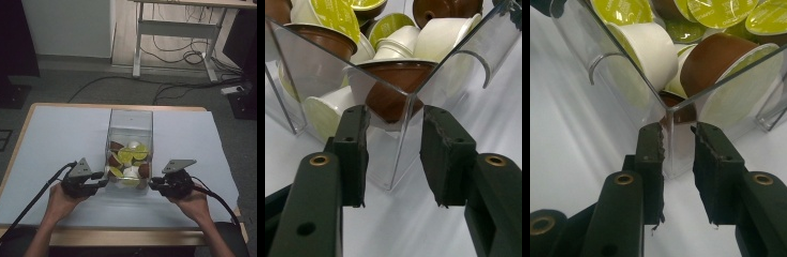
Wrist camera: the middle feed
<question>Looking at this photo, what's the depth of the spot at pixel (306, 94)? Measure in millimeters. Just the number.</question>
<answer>137</answer>
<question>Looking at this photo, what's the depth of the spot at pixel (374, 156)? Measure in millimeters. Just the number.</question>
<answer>134</answer>
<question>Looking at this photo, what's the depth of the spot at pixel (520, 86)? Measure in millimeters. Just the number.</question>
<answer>250</answer>
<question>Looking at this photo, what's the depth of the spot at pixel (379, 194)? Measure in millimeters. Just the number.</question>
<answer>168</answer>
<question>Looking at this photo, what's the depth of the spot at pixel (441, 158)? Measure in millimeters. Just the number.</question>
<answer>82</answer>
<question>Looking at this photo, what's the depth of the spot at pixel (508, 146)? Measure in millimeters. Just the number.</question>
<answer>203</answer>
